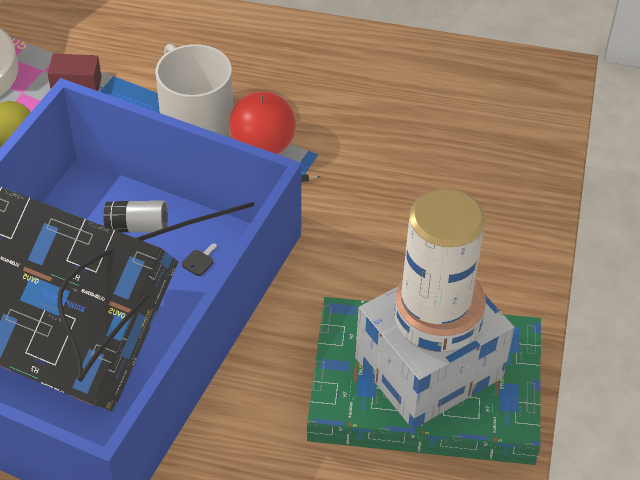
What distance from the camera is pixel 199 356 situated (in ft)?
4.252

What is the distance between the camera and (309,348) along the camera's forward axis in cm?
138.7

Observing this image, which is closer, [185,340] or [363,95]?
[185,340]

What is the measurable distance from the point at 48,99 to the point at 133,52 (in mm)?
250

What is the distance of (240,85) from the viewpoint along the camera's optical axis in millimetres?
1640

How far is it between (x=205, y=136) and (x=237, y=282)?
0.599ft

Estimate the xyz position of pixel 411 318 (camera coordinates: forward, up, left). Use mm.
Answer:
(1218, -73, -85)

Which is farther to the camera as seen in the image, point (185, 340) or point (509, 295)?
point (509, 295)

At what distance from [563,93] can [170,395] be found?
0.678 metres

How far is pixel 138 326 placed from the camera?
1.311 metres

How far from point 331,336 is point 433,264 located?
242 millimetres

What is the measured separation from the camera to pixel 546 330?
1.407 metres

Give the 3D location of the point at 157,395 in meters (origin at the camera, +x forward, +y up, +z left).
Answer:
(1.220, -0.145, 0.152)

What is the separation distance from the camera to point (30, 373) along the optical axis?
50.79 inches

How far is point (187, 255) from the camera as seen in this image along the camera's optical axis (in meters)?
1.460

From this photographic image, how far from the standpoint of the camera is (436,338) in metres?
1.215
